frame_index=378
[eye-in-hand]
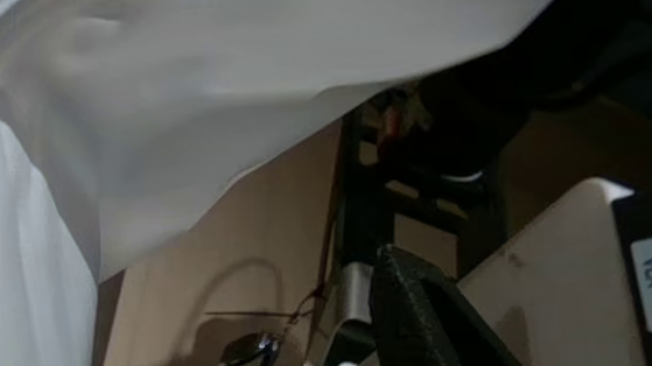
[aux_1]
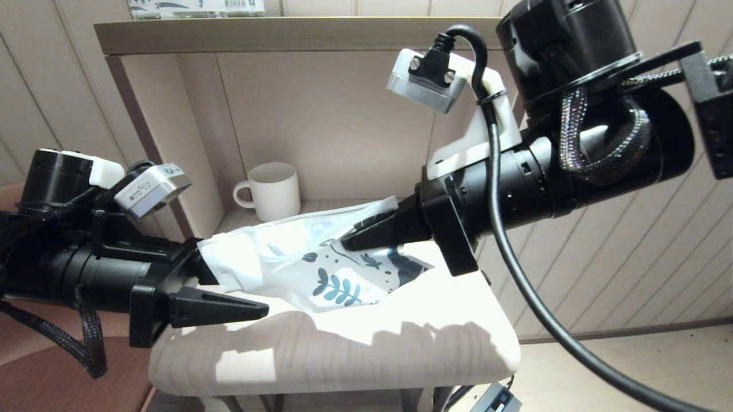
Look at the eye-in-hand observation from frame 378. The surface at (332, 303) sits fifty-five centimetres from the camera.
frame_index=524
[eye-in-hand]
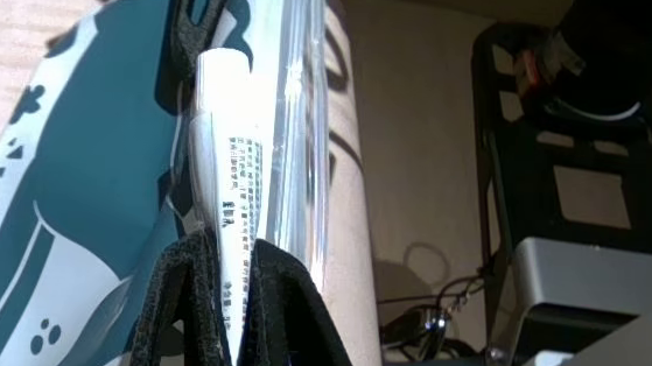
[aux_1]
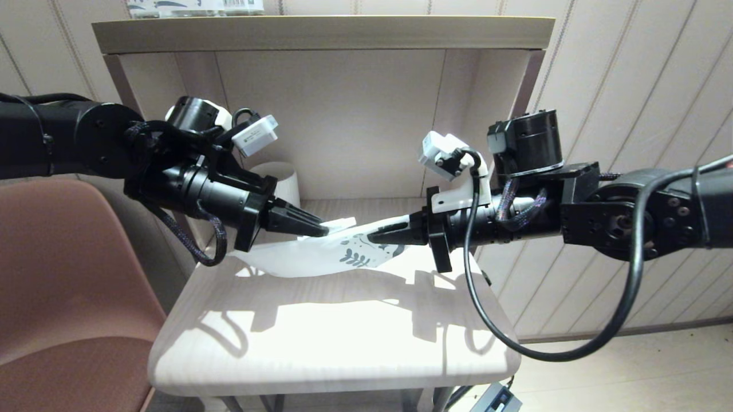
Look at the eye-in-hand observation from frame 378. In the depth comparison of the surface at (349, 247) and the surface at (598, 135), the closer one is the surface at (349, 247).
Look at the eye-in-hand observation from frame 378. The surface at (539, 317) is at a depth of thirty-four centimetres.
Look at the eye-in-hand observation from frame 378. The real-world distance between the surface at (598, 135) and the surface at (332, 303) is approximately one hundred thirty-six centimetres.
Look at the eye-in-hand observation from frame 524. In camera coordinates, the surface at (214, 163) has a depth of twelve centimetres.
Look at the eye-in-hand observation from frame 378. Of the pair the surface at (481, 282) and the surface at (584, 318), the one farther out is the surface at (481, 282).
